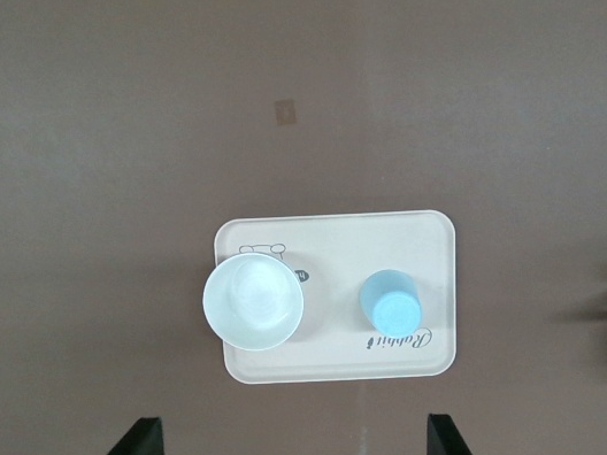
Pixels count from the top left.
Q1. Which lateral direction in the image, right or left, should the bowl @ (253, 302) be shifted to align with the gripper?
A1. Right.

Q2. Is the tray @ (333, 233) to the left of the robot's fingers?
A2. No.

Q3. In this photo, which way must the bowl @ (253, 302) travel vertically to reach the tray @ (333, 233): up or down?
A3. Up.

